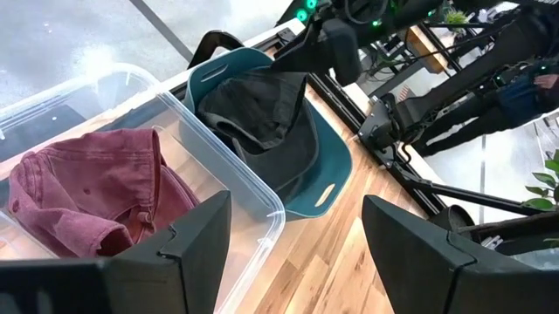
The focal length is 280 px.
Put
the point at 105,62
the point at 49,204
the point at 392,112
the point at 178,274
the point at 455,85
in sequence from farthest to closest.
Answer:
the point at 105,62, the point at 392,112, the point at 455,85, the point at 49,204, the point at 178,274

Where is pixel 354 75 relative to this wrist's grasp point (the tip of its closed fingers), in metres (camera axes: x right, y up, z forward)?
(0.068, 0.109, 0.193)

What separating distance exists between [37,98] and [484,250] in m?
0.322

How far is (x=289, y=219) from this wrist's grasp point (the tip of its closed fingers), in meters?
0.320

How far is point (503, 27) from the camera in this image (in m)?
0.483

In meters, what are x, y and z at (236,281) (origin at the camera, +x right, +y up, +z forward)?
(-0.045, -0.121, 0.279)

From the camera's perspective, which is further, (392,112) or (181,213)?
(392,112)

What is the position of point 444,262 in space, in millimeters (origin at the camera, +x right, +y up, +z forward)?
(37, -23, 63)

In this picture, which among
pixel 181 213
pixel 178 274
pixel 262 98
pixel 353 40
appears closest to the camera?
pixel 178 274

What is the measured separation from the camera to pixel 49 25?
4.241ft

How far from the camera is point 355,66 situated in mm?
298

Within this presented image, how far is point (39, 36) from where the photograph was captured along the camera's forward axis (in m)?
1.249

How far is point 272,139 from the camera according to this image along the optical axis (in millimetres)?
501

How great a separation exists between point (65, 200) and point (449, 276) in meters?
0.297

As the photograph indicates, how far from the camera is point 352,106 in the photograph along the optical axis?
773mm

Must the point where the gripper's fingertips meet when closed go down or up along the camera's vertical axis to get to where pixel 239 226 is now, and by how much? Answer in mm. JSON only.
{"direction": "down", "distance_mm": 70}

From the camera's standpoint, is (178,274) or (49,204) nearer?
(178,274)

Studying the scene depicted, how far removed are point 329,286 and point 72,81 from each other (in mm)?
481

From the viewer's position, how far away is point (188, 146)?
1.102ft

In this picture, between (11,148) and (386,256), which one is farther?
(11,148)

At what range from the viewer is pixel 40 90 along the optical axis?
115.5 centimetres

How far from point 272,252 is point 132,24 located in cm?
162.3

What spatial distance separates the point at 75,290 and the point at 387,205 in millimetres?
85

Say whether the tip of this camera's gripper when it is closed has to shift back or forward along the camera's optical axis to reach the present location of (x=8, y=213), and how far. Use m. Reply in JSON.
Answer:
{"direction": "forward", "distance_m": 0.093}

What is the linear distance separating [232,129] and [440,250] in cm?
36.7

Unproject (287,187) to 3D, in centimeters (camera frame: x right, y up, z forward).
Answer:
(1.2, -5.2, 53.3)

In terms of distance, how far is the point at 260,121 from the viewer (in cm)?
49.7
